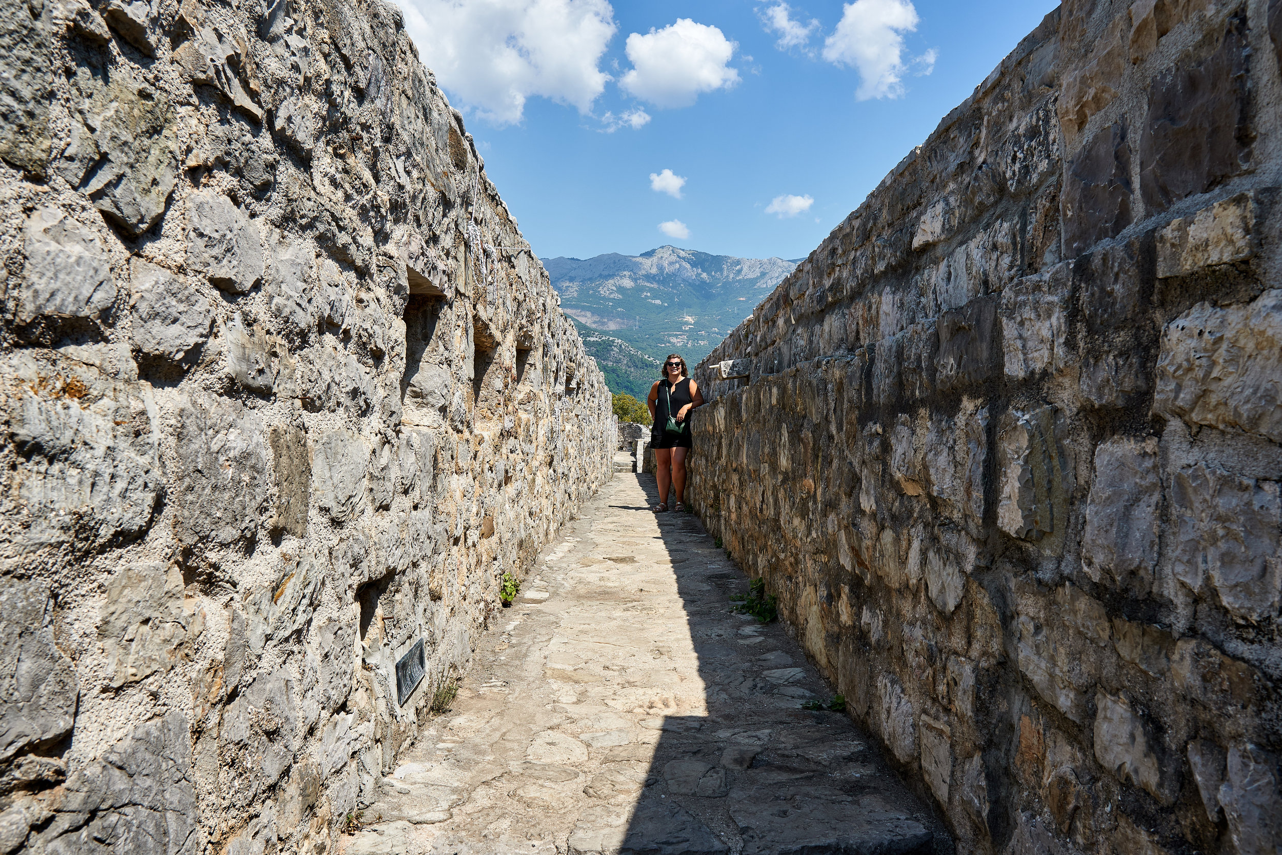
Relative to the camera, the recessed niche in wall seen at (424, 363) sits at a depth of 3.46 m.
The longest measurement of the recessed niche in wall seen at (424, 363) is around 0.53 m.
